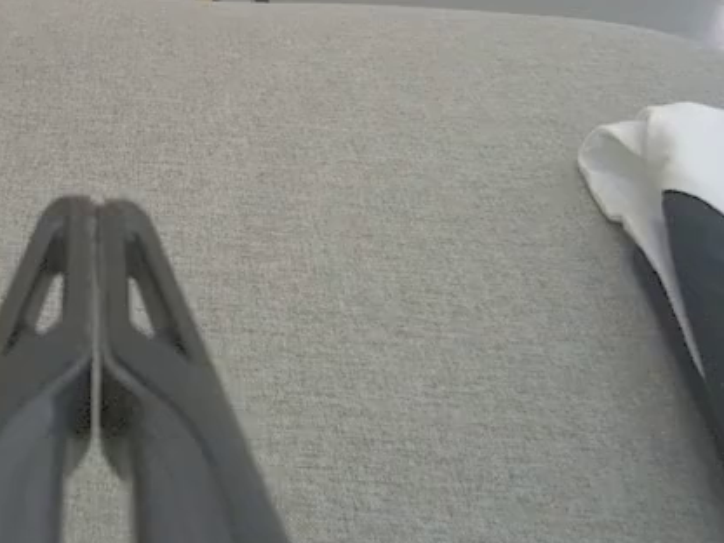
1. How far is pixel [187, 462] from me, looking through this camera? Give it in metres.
0.073 metres
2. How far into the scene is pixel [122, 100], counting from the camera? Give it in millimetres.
355 millimetres
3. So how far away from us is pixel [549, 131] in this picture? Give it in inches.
15.8 inches
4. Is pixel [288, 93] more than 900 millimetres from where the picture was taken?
No
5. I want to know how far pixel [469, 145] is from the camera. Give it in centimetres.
37.9 centimetres
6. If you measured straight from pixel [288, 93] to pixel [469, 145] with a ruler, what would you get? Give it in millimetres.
77 millimetres
